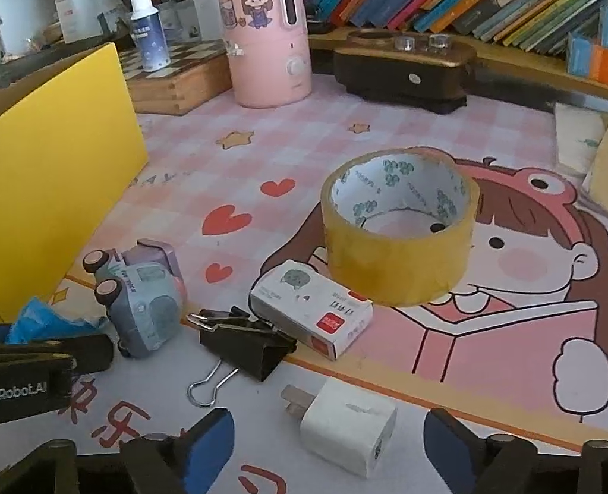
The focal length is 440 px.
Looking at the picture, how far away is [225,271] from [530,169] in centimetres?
23.7

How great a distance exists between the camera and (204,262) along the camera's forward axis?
26.6 centimetres

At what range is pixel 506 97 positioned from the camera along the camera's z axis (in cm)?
42.9

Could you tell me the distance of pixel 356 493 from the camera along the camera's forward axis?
0.493 ft

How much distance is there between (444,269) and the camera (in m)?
0.211

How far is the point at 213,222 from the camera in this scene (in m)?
0.297

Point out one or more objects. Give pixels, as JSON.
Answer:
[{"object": "tape roll", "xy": [402, 237]}]

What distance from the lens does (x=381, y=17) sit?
51.7cm

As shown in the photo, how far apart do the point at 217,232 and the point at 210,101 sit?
0.257 m

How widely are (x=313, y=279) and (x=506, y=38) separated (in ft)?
1.400

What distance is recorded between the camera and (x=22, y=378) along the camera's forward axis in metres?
0.119

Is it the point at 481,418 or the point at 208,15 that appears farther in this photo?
the point at 208,15

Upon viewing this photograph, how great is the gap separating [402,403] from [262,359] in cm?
6.4

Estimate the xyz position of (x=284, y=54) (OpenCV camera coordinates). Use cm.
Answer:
(-2.0, -19.1, 41.0)

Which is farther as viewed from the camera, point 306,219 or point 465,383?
point 306,219

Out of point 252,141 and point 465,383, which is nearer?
point 465,383

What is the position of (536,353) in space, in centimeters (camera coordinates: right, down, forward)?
(11.1, 4.8, 18.7)

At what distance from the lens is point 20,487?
0.063 meters
